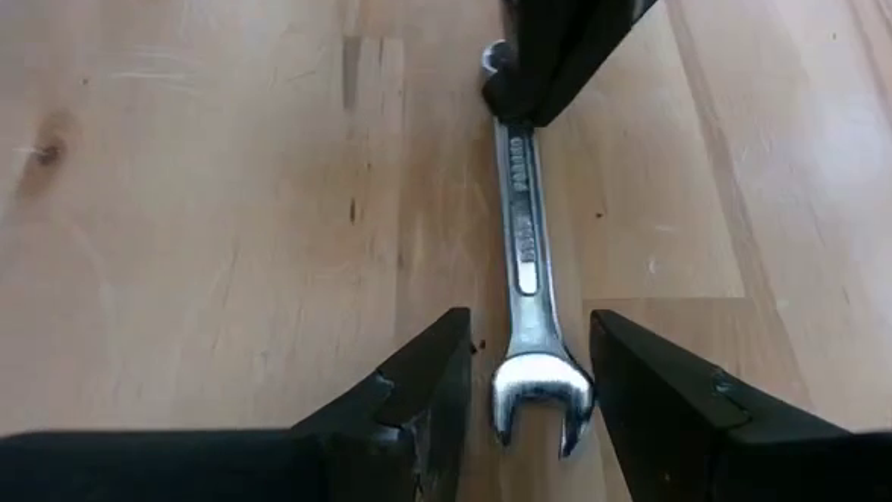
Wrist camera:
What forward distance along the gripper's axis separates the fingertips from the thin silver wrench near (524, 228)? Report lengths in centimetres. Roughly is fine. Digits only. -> 2
